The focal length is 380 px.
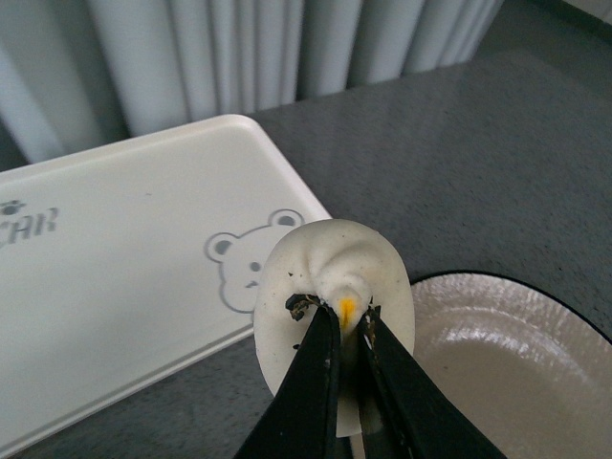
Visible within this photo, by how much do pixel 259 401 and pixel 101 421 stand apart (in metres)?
0.110

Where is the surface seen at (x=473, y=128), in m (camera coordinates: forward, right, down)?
(0.530, 0.235, -0.148)

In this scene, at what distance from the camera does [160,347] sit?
11.88 inches

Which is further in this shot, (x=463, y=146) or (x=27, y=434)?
(x=463, y=146)

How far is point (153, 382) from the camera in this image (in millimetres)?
282

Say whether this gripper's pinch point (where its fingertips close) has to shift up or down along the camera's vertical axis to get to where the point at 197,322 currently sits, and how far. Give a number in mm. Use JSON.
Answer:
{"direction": "down", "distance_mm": 55}

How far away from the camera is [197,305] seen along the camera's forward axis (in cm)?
32.7

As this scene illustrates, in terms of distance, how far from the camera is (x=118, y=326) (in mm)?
311

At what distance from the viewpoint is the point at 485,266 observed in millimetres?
381

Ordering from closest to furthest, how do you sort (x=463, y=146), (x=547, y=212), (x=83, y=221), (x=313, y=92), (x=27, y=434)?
(x=27, y=434) → (x=83, y=221) → (x=547, y=212) → (x=463, y=146) → (x=313, y=92)

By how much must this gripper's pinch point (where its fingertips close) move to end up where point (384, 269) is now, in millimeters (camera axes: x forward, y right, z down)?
(0, 11, -9)

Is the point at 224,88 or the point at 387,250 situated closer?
the point at 387,250

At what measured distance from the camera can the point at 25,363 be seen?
286 millimetres

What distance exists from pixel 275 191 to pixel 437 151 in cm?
22.3

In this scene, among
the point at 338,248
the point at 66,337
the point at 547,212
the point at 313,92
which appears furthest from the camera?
the point at 313,92

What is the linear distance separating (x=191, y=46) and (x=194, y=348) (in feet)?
1.036

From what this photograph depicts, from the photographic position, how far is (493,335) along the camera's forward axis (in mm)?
308

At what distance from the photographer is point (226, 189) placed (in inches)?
16.56

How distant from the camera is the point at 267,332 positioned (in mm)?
107

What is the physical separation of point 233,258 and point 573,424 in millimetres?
301

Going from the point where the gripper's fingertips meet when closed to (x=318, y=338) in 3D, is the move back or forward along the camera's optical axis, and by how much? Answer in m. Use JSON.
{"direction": "back", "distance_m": 0.021}

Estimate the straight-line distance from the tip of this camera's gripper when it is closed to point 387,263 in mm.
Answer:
16

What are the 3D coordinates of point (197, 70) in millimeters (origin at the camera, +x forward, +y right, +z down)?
(436, -124, -189)

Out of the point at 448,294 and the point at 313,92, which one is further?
the point at 313,92

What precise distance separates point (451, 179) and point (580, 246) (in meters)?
0.154

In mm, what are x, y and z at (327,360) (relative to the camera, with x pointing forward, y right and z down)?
(75, 4, 25)

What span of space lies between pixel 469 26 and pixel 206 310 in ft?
1.981
